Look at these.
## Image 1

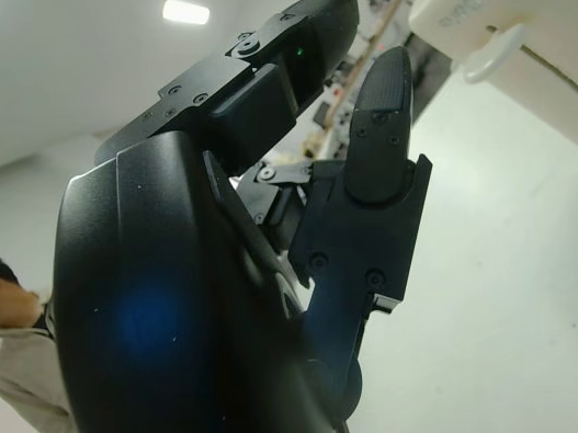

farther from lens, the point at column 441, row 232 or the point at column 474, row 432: The point at column 441, row 232
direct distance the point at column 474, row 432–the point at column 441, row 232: 20 centimetres
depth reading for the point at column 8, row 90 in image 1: 251 centimetres
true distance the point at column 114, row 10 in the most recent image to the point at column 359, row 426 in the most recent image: 344 centimetres
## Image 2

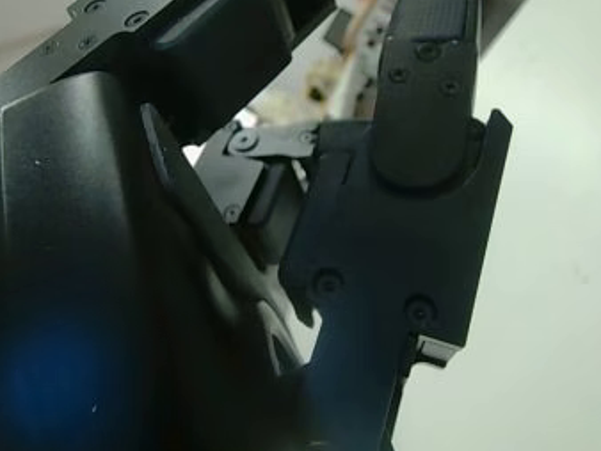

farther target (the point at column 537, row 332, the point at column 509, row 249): The point at column 509, row 249
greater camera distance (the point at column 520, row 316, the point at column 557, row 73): The point at column 557, row 73
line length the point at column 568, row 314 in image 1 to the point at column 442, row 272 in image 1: 14 centimetres
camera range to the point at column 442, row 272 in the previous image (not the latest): 32 centimetres
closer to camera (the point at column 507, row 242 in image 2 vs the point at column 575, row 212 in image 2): The point at column 575, row 212 in image 2
